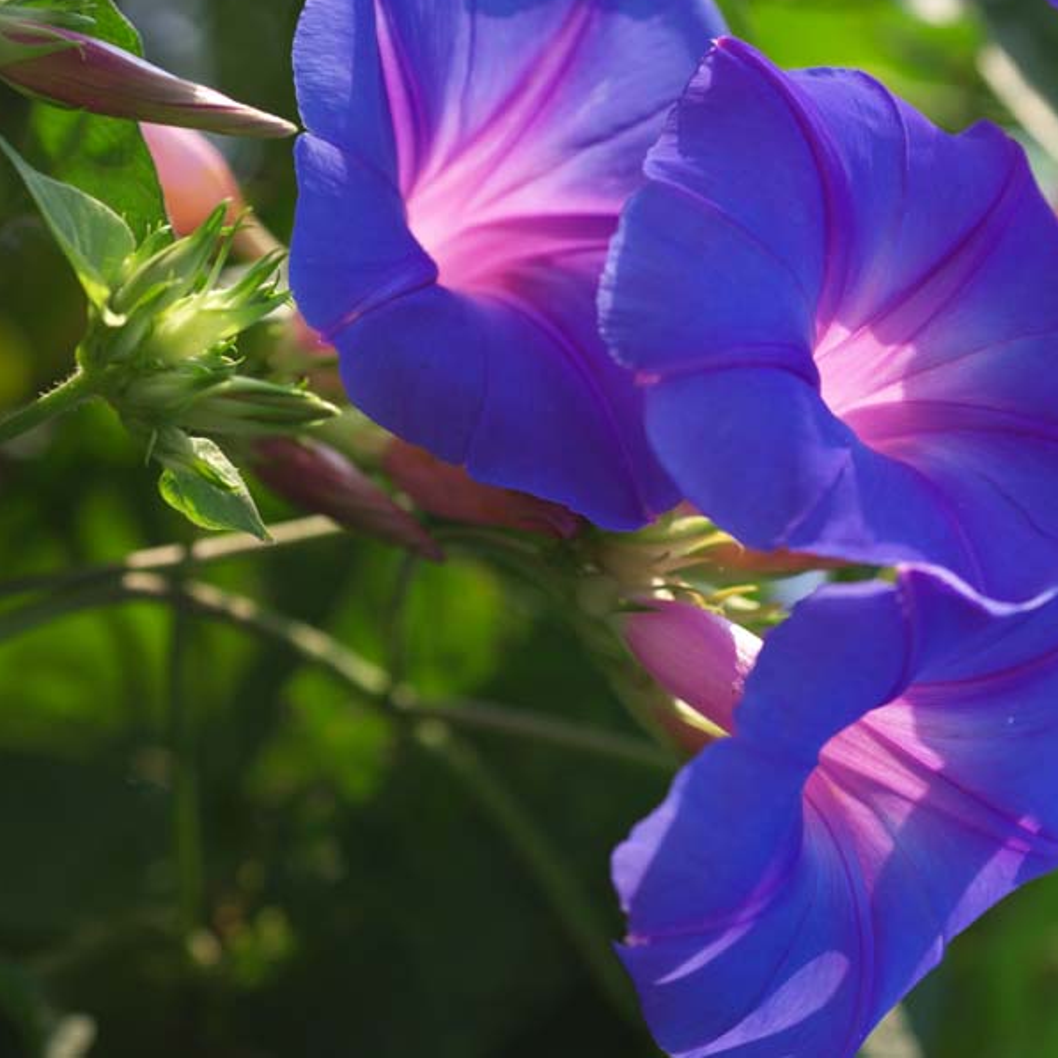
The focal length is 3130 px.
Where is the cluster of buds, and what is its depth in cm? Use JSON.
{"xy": [176, 346], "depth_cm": 31.7}
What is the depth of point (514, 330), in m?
0.34
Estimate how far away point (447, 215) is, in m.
0.37
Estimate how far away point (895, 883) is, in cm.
33.3
